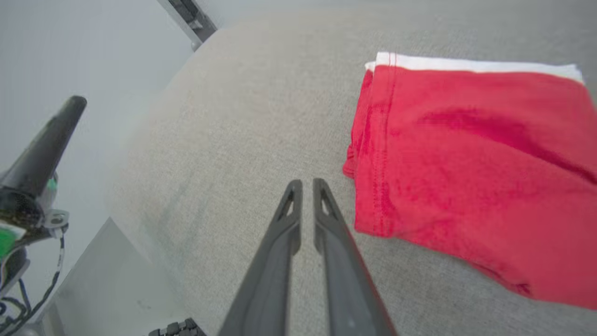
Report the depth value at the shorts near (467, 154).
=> Close to 0.143 meters.
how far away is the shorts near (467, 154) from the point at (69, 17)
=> I get 0.961 meters.
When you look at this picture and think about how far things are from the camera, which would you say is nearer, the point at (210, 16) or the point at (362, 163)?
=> Going with the point at (362, 163).
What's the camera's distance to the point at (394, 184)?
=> Around 0.148 meters.
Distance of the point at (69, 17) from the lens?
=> 0.601 meters or so.
